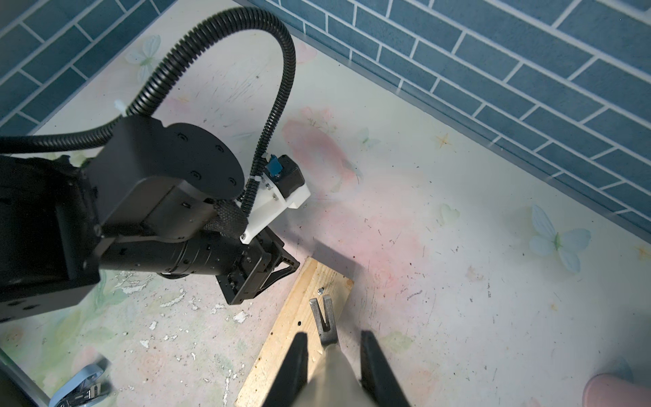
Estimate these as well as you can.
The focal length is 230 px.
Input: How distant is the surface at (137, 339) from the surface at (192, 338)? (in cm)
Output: approx 8.2 centimeters
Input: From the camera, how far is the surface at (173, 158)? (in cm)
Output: It's 12.5 centimeters away.
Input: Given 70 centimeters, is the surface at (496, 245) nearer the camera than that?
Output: Yes
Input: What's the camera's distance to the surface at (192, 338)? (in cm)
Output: 35.0 centimeters.
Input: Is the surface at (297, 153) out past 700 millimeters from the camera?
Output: No
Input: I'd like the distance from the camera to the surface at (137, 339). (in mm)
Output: I'd estimate 348 millimeters.
